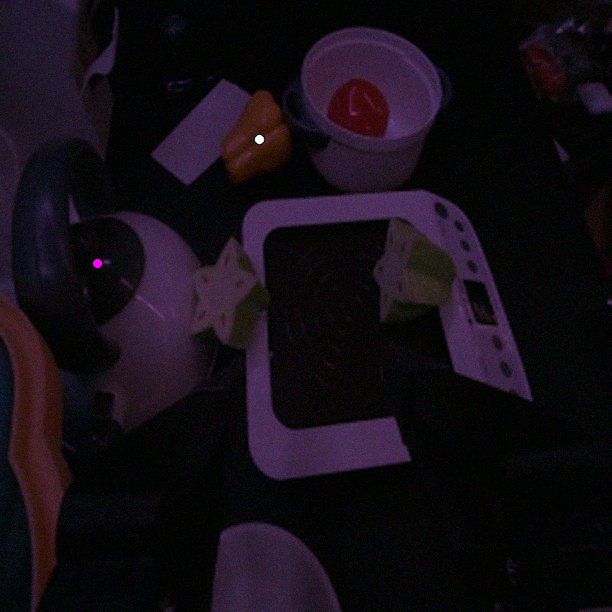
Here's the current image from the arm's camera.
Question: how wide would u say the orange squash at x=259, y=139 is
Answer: approx. 5.6 cm

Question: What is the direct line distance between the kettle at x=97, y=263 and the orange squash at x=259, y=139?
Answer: approx. 16.1 cm

